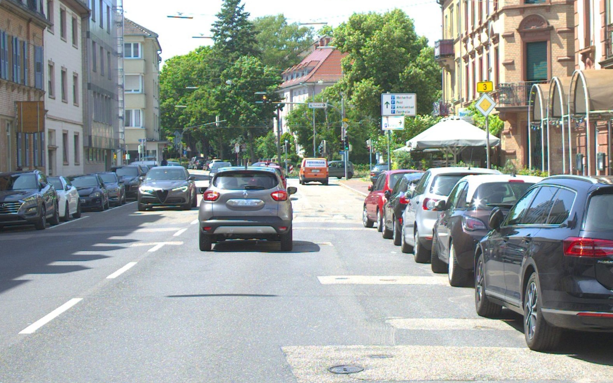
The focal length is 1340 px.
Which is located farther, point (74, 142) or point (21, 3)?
point (74, 142)

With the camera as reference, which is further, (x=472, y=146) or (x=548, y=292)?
(x=472, y=146)

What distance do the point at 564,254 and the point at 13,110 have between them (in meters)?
42.5

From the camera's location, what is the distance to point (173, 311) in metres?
14.5

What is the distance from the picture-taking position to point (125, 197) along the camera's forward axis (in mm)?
54872

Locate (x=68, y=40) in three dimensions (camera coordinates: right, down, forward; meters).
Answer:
(-11.24, -7.07, 62.97)

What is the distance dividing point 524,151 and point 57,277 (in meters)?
38.9

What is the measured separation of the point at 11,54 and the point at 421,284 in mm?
35706

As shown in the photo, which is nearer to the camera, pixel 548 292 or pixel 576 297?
pixel 576 297

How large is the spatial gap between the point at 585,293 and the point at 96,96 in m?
63.6

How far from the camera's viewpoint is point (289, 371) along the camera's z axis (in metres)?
10.0

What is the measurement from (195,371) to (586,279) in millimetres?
3048

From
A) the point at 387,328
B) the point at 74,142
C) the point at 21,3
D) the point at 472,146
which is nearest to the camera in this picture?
the point at 387,328

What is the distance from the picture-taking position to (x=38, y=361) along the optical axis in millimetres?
10502

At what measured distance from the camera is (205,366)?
10220 millimetres

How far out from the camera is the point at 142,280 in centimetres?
1825

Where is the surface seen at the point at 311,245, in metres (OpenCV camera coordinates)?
(0.09, 1.06, 26.51)

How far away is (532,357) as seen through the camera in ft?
35.9

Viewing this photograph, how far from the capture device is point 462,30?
76.7 metres

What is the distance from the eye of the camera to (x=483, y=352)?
11.3 m

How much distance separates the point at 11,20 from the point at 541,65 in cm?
2154

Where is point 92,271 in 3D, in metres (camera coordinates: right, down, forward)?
(-3.21, 1.19, 20.05)

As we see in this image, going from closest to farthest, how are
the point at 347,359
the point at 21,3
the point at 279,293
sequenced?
the point at 347,359, the point at 279,293, the point at 21,3
